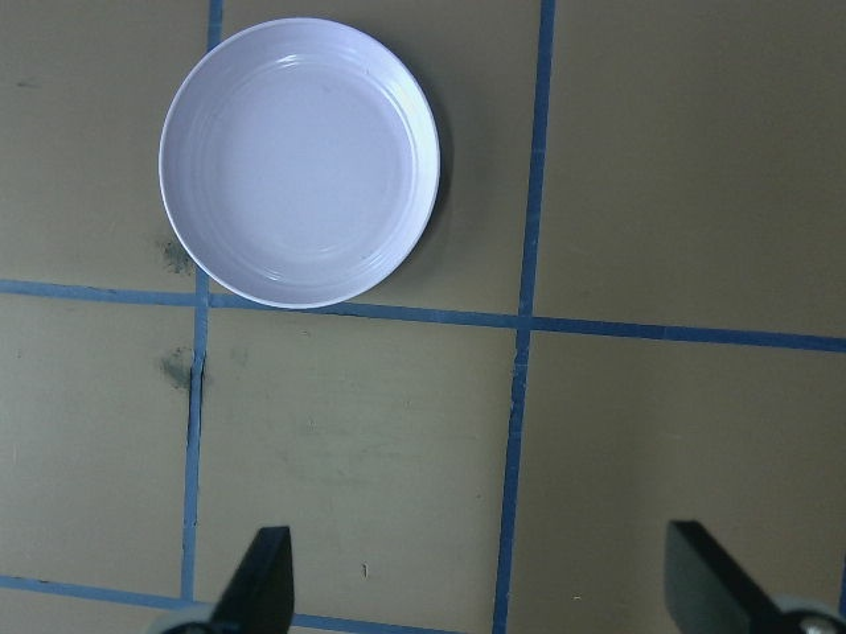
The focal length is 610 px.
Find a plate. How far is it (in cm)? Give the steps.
Pixel: (300, 159)
Endpoints: (159, 163), (438, 163)
Size in the image = 438 - 159 = 279 px
Physical size ≈ 19.8 cm
Distance = focal length · physical size / size in the image = 610 · 19.8 / 279 = 43.3 cm
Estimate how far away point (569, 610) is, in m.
0.445
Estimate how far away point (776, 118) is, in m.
0.415
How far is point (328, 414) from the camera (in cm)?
45.5
